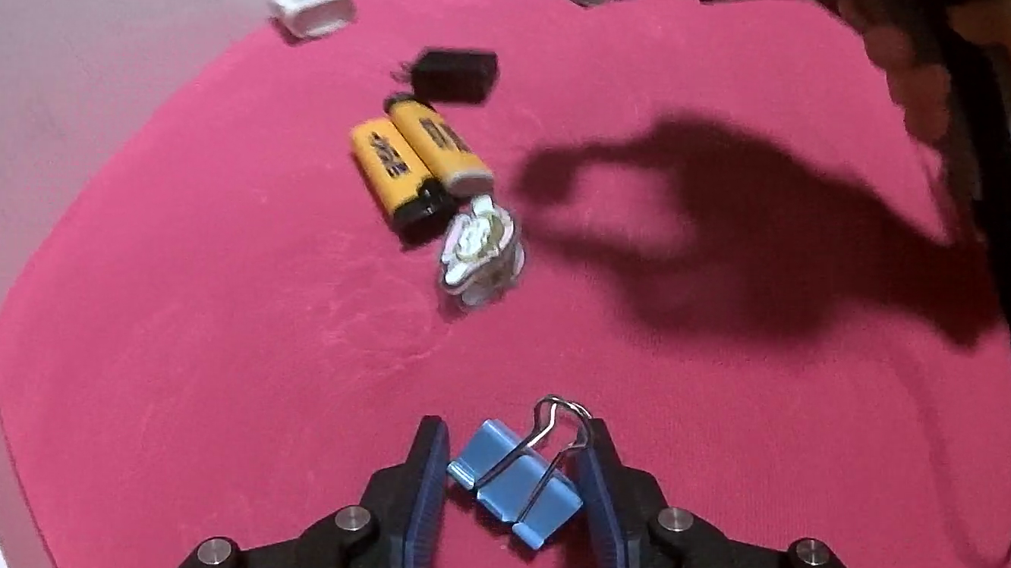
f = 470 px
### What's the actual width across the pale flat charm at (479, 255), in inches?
Around 1.2 inches.

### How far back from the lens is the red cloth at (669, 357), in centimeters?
Around 15.1 centimeters.

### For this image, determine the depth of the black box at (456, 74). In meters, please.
Around 0.223 meters.

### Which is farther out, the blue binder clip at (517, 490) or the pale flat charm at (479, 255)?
The pale flat charm.

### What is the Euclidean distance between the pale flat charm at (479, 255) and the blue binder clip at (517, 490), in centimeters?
Around 7.6 centimeters.

